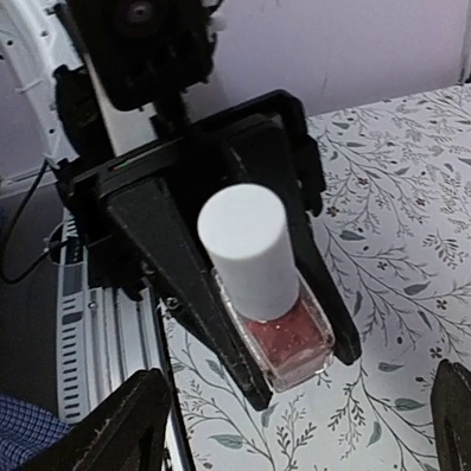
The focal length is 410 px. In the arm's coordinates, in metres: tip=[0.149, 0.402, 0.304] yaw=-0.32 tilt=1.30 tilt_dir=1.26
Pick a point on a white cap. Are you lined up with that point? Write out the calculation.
White cap: at (244, 236)
Spot straight below the gripper: (297, 390)
Error right in the image ≈ -0.006 m
Error up in the image ≈ 0.009 m
Image right, in the arm's axes = (cos(yaw), sin(yaw)) = (cos(-0.32), sin(-0.32)) = (0.949, -0.315)
Image up, in the arm's axes = (-sin(yaw), cos(yaw)) = (0.315, 0.949)
Move = error right × image right + error up × image up = -0.006 × (0.949, -0.315) + 0.009 × (0.315, 0.949) = (-0.003, 0.010) m
Target = tip + move = (0.149, 0.402) + (-0.003, 0.010) = (0.146, 0.412) m
Length of the move = √((-0.003)² + 0.010²) = 0.010 m
Lined up (within 0.02 m)? 0.010 < 0.02, so yes
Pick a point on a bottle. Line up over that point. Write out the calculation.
Bottle: at (279, 317)
Spot straight below the gripper: (297, 390)
Error right in the image ≈ -0.003 m
Error up in the image ≈ 0.010 m
Image right, in the arm's axes = (cos(yaw), sin(yaw)) = (cos(-0.32), sin(-0.32)) = (0.949, -0.315)
Image up, in the arm's axes = (-sin(yaw), cos(yaw)) = (0.315, 0.949)
Move = error right × image right + error up × image up = -0.003 × (0.949, -0.315) + 0.010 × (0.315, 0.949) = (0.000, 0.010) m
Target = tip + move = (0.149, 0.402) + (0.000, 0.010) = (0.149, 0.412) m
Length of the move = √(0.000² + 0.010²) = 0.010 m
Lined up already (within 0.02 m)? 0.010 < 0.02, so yes
